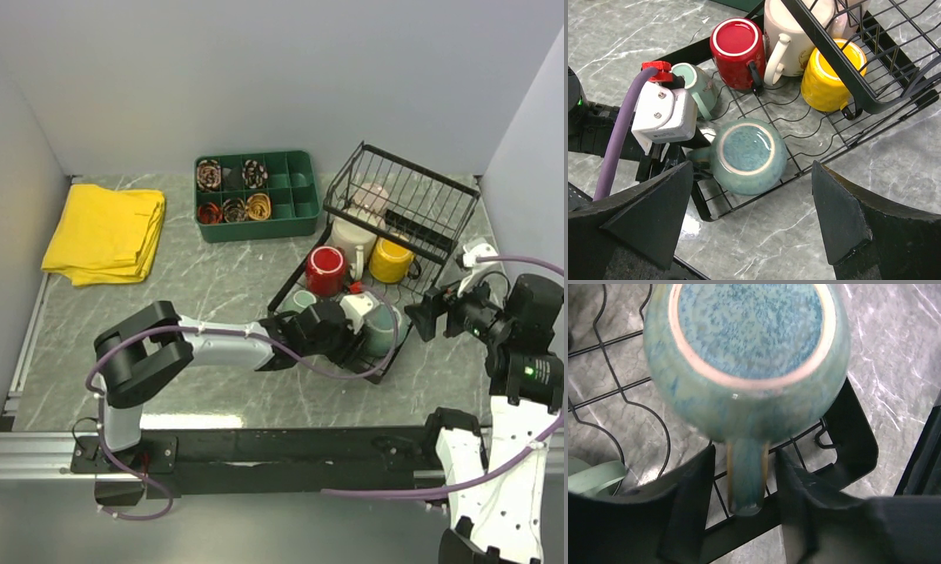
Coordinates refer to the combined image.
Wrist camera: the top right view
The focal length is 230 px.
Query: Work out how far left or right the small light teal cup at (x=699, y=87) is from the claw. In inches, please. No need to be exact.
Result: left by 4
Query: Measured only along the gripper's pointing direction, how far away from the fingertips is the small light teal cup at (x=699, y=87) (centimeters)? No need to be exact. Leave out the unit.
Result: 22
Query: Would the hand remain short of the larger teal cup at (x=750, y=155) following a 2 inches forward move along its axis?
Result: Yes.
